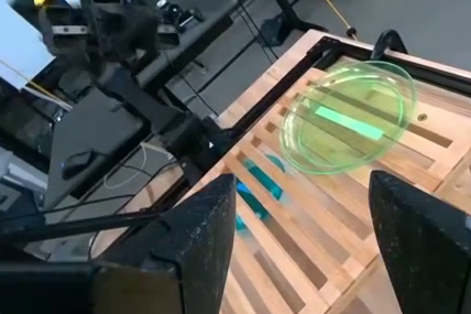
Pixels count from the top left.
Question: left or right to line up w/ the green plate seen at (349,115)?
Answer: right

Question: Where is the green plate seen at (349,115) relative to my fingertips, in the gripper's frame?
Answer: 7.6 centimeters to the right; 7.4 centimeters down; 28.4 centimeters forward

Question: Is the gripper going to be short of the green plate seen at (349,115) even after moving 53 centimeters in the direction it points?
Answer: no

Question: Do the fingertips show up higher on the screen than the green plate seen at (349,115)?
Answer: no

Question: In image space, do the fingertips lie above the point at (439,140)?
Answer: no

